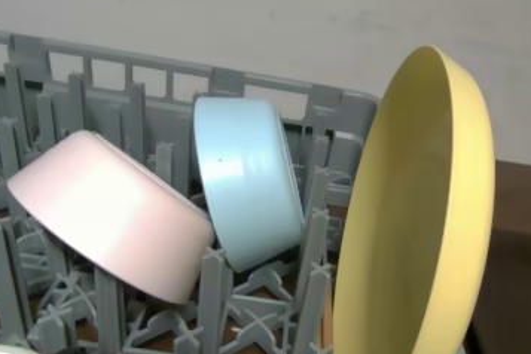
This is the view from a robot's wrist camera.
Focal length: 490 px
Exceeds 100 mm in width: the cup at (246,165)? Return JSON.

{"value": false}

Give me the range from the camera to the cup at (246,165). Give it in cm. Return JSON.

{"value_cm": 27.3}

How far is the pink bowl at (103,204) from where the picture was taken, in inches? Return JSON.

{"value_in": 9.2}

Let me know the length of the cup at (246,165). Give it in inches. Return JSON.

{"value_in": 4.0}

